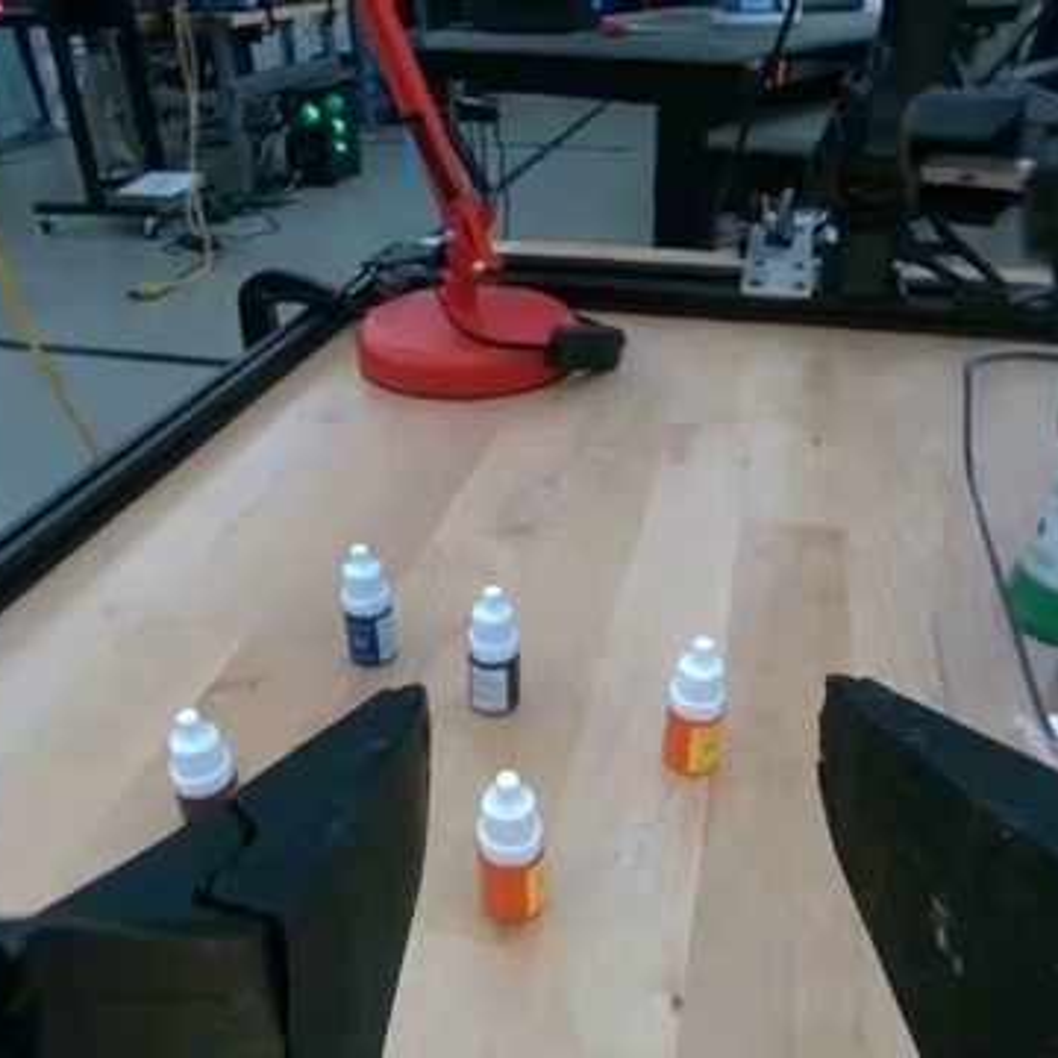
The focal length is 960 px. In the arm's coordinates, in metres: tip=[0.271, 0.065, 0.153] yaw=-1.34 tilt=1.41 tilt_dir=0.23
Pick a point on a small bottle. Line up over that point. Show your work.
Small bottle: pixel (509, 833)
Going straight down, the gripper lands: below the image
Gap right in the image ≈ -0.016 m
Gap up in the image ≈ 0.095 m
Image right, in the arm's axes = (cos(yaw), sin(yaw)) = (cos(-1.34), sin(-1.34)) = (0.229, -0.973)
Image up, in the arm's axes = (-sin(yaw), cos(yaw)) = (0.973, 0.229)
Move = gap right * image right + gap up * image up = -0.016 * (0.229, -0.973) + 0.095 * (0.973, 0.229) = (0.089, 0.037) m
New position = tip + move = (0.271, 0.065) + (0.089, 0.037) = (0.360, 0.102) m
Distance to move = sqrt(0.089^2 + 0.037^2) = 0.096 m
Lined up before the move (within 0.02 m)? 0.096 >= 0.02, so no
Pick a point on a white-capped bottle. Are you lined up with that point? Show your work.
White-capped bottle: pixel (365, 586)
Going straight down, the gripper lands: below the image
Gap right in the image ≈ -0.071 m
Gap up in the image ≈ 0.213 m
Image right, in the arm's axes = (cos(yaw), sin(yaw)) = (cos(-1.34), sin(-1.34)) = (0.229, -0.973)
Image up, in the arm's axes = (-sin(yaw), cos(yaw)) = (0.973, 0.229)
Move = gap right * image right + gap up * image up = -0.071 * (0.229, -0.973) + 0.213 * (0.973, 0.229) = (0.191, 0.118) m
New position = tip + move = (0.271, 0.065) + (0.191, 0.118) = (0.462, 0.183) m
Distance to move = sqrt(0.191^2 + 0.118^2) = 0.225 m
Lined up (within 0.02 m)? 0.225 >= 0.02, so no
